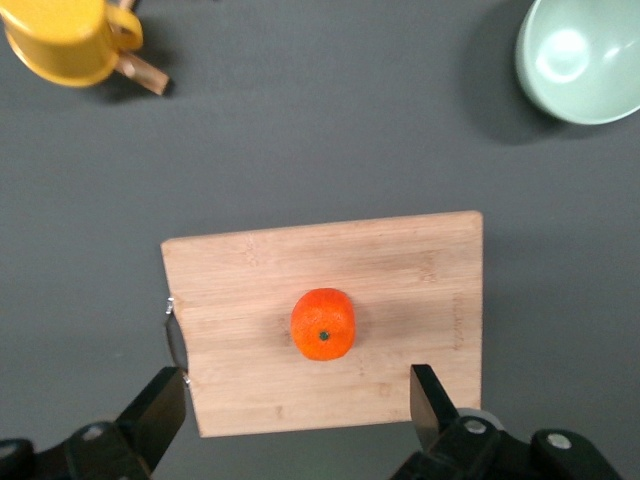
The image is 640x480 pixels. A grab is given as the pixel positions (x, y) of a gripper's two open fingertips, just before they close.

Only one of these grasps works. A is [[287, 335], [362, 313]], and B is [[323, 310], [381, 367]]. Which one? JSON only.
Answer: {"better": "A", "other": "finger_hits_object"}

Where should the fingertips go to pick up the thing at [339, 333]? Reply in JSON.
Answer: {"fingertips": [[281, 324], [364, 323]]}

